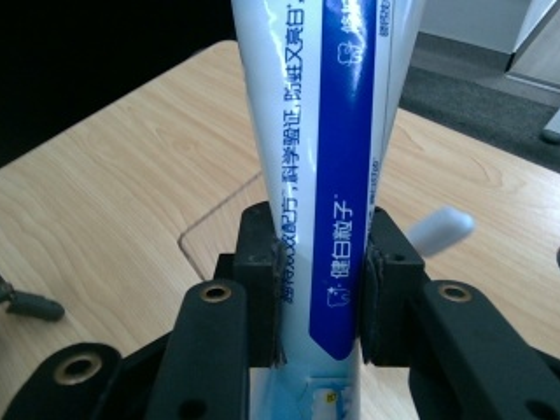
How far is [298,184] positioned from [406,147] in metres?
0.357

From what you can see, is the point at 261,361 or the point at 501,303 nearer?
the point at 261,361

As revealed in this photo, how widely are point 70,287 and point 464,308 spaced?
361 mm

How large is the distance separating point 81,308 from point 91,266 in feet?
0.139

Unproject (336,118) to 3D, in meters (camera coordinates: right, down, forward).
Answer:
(0.011, -0.018, 0.074)

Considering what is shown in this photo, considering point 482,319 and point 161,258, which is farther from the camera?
point 161,258

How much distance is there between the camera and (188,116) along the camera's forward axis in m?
0.487

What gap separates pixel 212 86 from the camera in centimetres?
52.1

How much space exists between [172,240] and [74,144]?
0.742ft

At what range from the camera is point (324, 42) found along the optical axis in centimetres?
7.2

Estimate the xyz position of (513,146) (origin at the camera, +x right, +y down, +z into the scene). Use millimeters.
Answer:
(733, -201, 1192)

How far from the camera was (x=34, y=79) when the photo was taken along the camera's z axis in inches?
27.50

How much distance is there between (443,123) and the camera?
129.3 centimetres

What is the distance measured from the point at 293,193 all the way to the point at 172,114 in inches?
17.87

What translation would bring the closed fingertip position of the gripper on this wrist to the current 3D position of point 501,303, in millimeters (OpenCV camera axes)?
(161, 65, 177)

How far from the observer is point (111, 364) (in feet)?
0.188

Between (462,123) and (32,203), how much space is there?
1.277m

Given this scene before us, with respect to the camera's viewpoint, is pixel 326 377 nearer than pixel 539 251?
Yes

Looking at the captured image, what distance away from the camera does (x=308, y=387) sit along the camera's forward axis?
8.4 centimetres

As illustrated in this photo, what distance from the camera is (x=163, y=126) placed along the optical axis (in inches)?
18.85

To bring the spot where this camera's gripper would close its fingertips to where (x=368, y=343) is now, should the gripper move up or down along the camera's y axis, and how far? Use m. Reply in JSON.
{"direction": "down", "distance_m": 0.022}

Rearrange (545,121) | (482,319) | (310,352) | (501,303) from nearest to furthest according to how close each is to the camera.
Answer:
(482,319) < (310,352) < (501,303) < (545,121)

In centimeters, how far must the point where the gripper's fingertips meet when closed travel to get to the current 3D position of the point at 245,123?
37.0

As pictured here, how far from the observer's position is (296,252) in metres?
0.081

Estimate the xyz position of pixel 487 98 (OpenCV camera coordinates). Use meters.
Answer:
(0.733, -0.393, 1.342)

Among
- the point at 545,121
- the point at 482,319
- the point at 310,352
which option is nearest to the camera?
the point at 482,319

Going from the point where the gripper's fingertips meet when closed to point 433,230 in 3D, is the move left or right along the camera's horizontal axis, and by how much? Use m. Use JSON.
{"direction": "right", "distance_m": 0.060}
